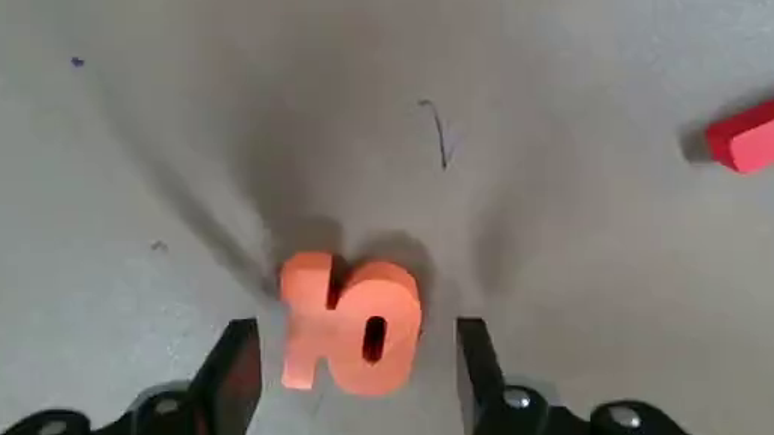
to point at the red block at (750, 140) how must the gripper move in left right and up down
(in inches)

right 4.1 in / up 2.1 in

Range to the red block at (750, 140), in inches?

about 6.1 in

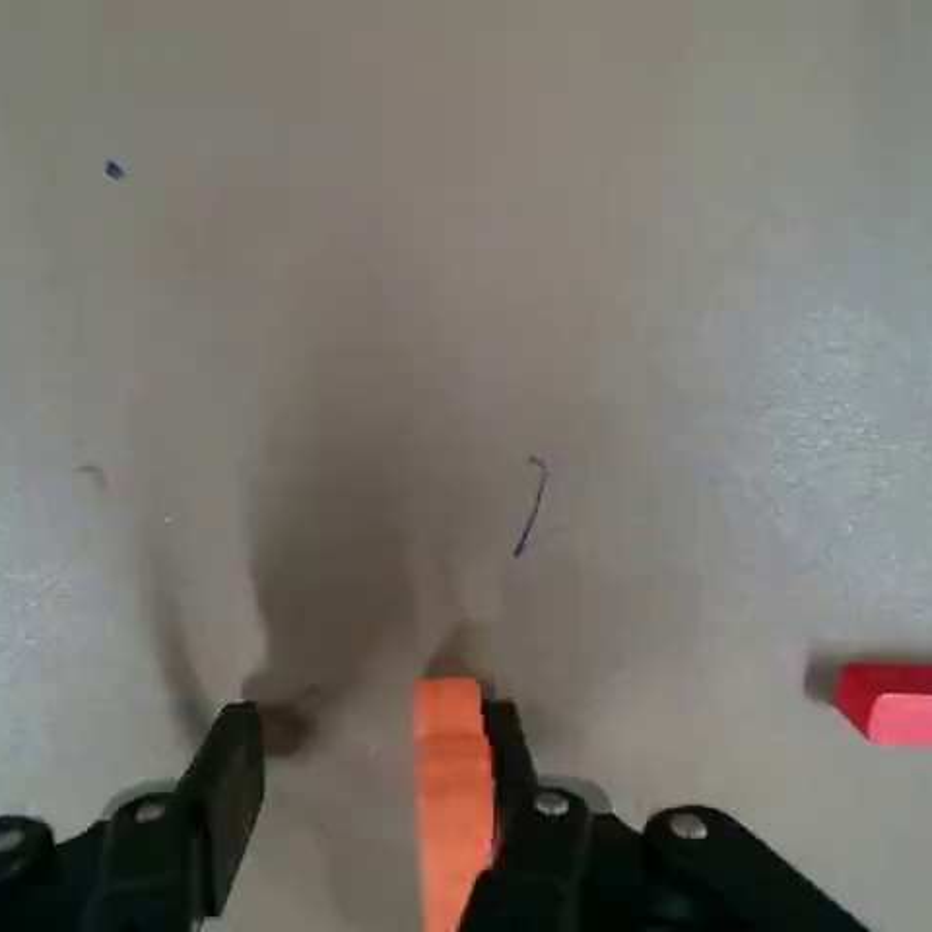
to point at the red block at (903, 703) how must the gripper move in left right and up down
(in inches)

right 4.2 in / up 0.3 in

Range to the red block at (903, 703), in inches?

about 5.8 in

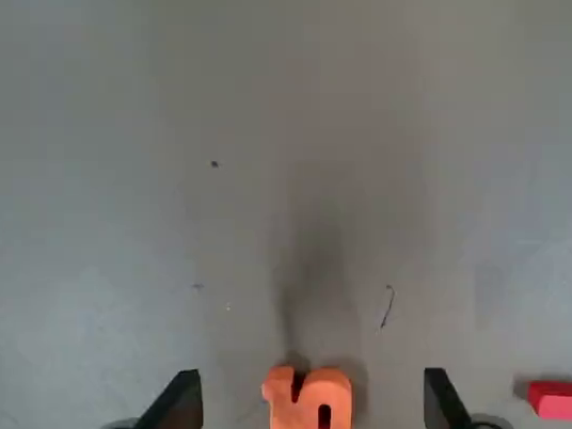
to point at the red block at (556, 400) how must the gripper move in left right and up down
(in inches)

right 4.1 in / down 0.9 in

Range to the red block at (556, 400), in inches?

about 7.1 in

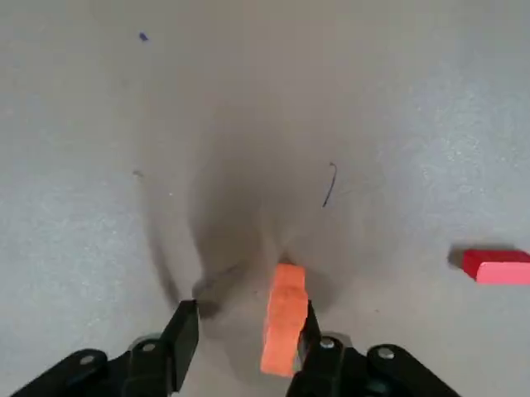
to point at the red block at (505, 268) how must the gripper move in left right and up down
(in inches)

right 4.7 in / up 0.9 in

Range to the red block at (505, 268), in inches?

about 5.8 in

